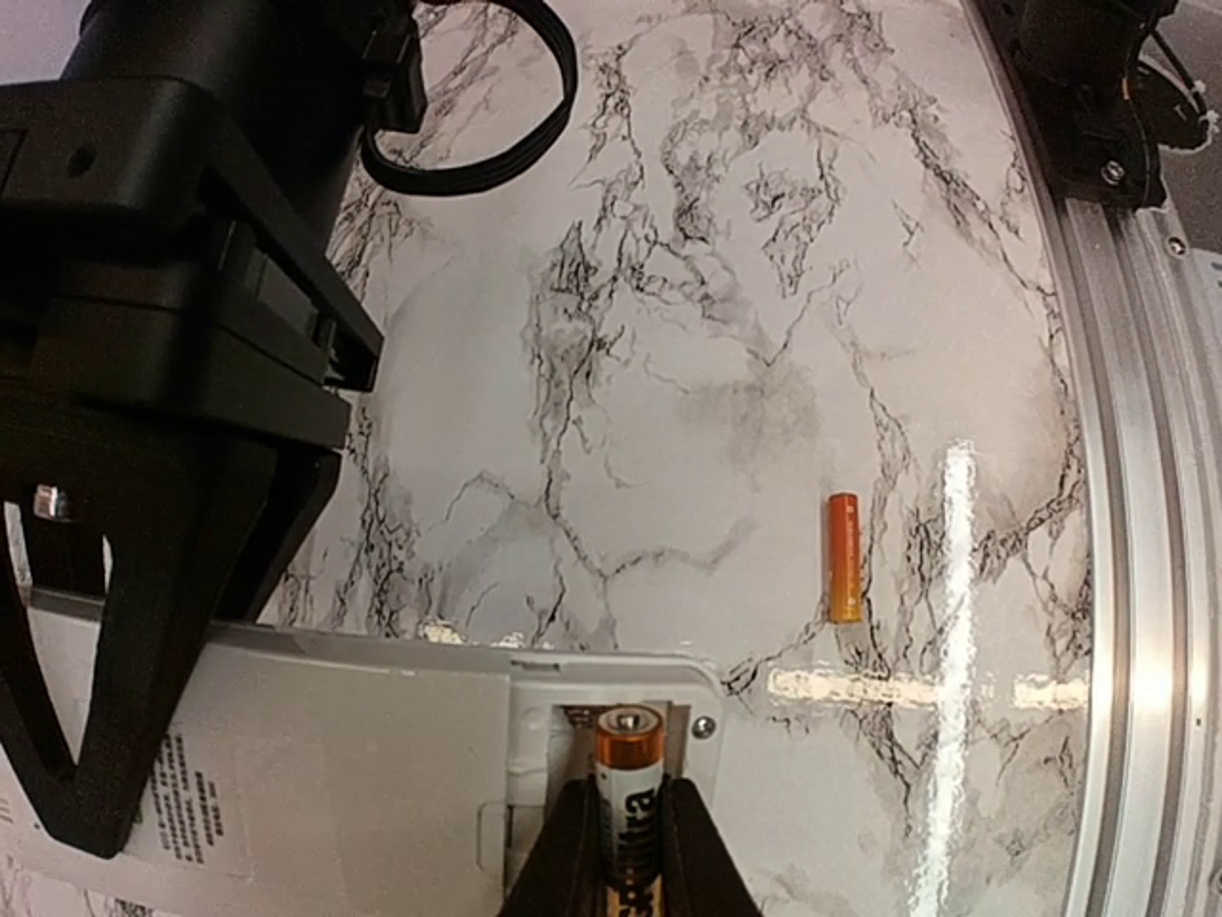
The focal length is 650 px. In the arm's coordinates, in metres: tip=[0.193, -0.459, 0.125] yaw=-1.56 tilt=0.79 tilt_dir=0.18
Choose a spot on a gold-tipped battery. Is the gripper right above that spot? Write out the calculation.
Gold-tipped battery: at (631, 734)
Going straight down, the gripper lands at: (629, 806)
Gap right in the image ≈ 0.004 m
Gap up in the image ≈ 0.013 m
Image right, in the arm's axes = (cos(yaw), sin(yaw)) = (cos(-1.56), sin(-1.56)) = (0.011, -1.000)
Image up, in the arm's axes = (-sin(yaw), cos(yaw)) = (1.000, 0.011)
Move = gap right * image right + gap up * image up = 0.004 * (0.011, -1.000) + 0.013 * (1.000, 0.011) = (0.013, -0.004) m
Target = tip + move = (0.193, -0.459) + (0.013, -0.004) = (0.206, -0.463) m
Distance to move = sqrt(0.013^2 + (-0.004)^2) = 0.014 m
Lined up (within 0.02 m)? 0.014 < 0.02, so yes
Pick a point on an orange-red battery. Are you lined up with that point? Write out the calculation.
Orange-red battery: at (842, 507)
Going straight down, the gripper lands at: (629, 806)
Gap right in the image ≈ 0.056 m
Gap up in the image ≈ 0.078 m
Image right, in the arm's axes = (cos(yaw), sin(yaw)) = (cos(-1.56), sin(-1.56)) = (0.011, -1.000)
Image up, in the arm's axes = (-sin(yaw), cos(yaw)) = (1.000, 0.011)
Move = gap right * image right + gap up * image up = 0.056 * (0.011, -1.000) + 0.078 * (1.000, 0.011) = (0.079, -0.055) m
Target = tip + move = (0.193, -0.459) + (0.079, -0.055) = (0.272, -0.514) m
Distance to move = sqrt(0.079^2 + (-0.055)^2) = 0.096 m
Lined up (within 0.02 m)? 0.096 >= 0.02, so no
